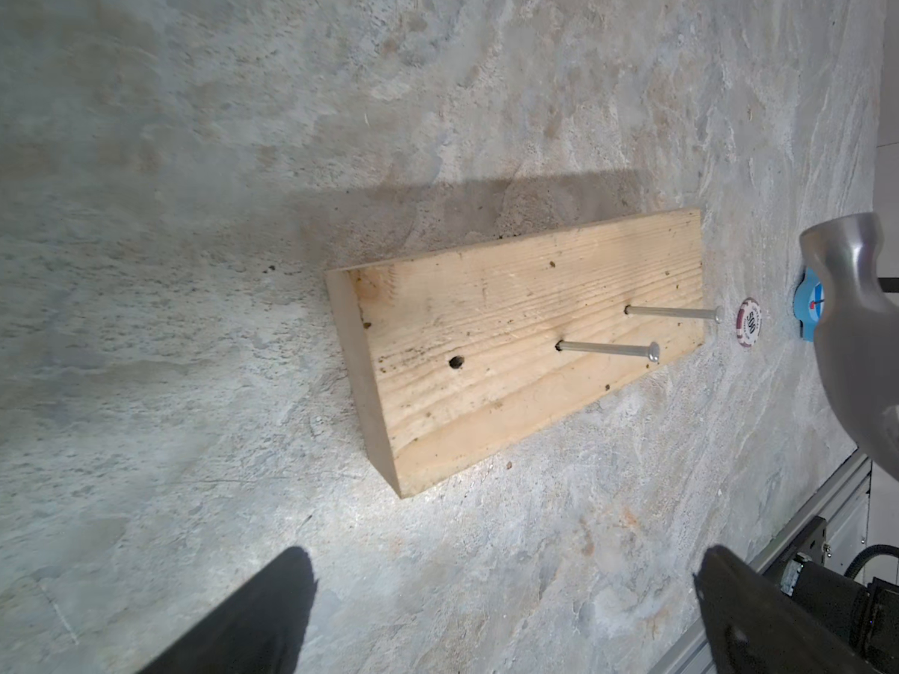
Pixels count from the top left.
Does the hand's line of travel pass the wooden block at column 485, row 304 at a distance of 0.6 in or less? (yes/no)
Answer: no
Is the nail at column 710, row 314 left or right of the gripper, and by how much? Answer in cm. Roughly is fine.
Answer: right: 10 cm
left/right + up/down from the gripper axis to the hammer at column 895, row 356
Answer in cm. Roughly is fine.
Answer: right: 13 cm; up: 2 cm
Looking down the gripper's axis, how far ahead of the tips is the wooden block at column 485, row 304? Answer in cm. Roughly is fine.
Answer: 8 cm
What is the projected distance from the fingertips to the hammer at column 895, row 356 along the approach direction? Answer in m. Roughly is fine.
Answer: 0.05 m
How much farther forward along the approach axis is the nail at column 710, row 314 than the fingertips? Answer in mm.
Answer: 120 mm
